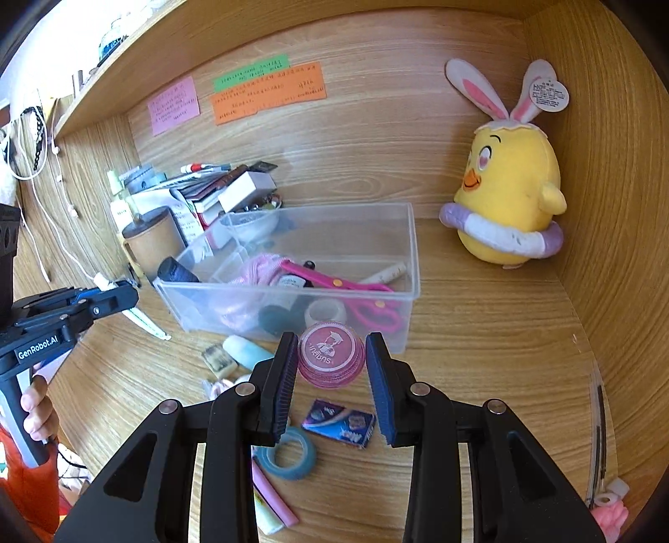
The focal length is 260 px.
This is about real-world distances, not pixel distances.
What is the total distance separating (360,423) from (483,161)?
10.89 inches

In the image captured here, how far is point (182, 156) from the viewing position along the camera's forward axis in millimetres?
428

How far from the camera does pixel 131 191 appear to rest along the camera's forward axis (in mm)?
378

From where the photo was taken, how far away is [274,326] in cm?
22.7

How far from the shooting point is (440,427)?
0.056m

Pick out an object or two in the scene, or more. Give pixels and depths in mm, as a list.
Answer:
- round pink tin (330,353): 110 mm
- blue tape roll (287,455): 153 mm
- yellow chick plush (506,196): 203 mm
- small dark box (339,422): 165 mm
- teal tube (247,349): 227 mm

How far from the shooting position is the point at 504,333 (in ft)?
0.661

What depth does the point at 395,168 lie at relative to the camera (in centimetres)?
36.2

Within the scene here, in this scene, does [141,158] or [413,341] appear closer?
[413,341]

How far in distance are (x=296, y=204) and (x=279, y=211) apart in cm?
12.7

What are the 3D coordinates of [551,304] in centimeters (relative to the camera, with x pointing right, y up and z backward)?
(24.8, -3.0, -20.8)

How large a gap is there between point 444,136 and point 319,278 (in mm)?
277

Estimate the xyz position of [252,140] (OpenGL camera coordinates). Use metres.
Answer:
(-0.133, 0.236, -0.385)

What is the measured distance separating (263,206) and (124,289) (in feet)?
0.884

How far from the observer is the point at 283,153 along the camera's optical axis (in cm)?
39.0

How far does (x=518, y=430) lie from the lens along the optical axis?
49 mm

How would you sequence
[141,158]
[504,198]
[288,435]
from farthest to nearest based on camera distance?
[141,158], [504,198], [288,435]

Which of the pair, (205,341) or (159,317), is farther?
(159,317)
